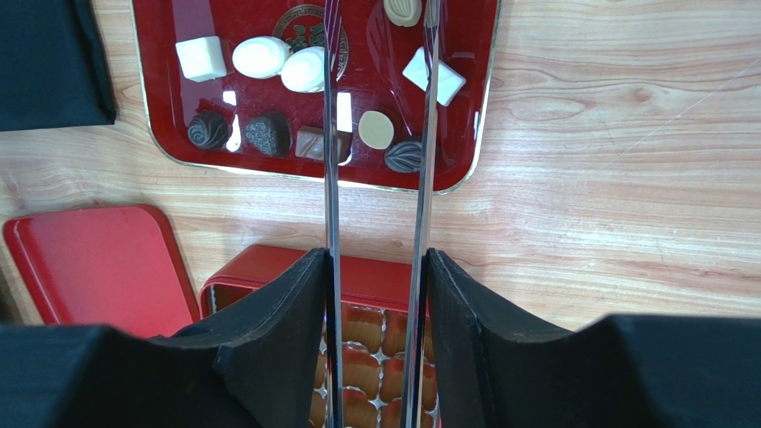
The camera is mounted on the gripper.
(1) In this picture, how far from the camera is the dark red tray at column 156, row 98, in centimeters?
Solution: 28.0 centimeters
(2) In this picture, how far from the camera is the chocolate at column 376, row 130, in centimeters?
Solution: 24.9 centimeters
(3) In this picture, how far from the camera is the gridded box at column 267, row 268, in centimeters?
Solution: 28.1 centimeters
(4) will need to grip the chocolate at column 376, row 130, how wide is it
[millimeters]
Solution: 24 millimeters
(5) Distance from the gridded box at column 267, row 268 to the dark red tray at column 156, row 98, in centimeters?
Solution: 15.0 centimeters
